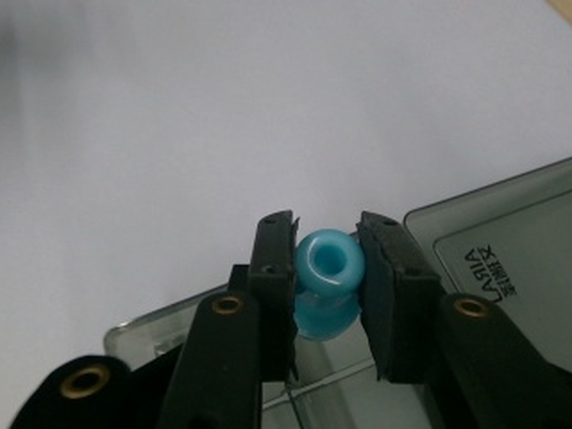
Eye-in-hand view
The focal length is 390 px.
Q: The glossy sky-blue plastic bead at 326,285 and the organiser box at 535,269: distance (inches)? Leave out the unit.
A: 5.9
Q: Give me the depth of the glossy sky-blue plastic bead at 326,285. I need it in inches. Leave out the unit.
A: 3.6
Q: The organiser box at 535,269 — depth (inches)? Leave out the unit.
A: 7.4
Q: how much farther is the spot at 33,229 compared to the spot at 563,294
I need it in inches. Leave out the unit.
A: 1.8
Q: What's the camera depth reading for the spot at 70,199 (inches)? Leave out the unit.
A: 9.3
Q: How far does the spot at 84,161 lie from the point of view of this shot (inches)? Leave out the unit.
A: 9.7
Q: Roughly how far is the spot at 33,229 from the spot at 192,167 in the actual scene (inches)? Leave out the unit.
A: 4.0
